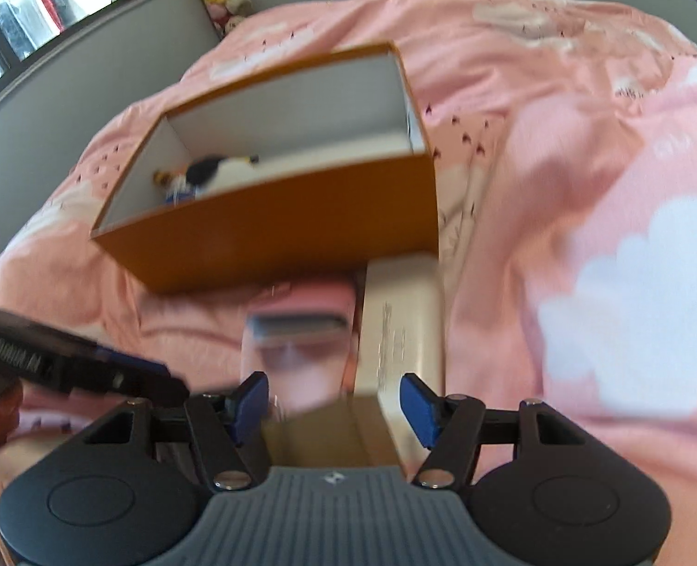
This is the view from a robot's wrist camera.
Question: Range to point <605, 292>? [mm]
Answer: 164 mm.

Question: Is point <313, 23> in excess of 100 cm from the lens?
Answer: No.

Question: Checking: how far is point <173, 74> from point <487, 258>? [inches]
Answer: 74.3 in.

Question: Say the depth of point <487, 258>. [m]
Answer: 0.227 m.

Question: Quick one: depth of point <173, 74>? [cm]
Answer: 140.3 cm.

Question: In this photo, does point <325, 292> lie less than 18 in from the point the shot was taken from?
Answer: Yes.

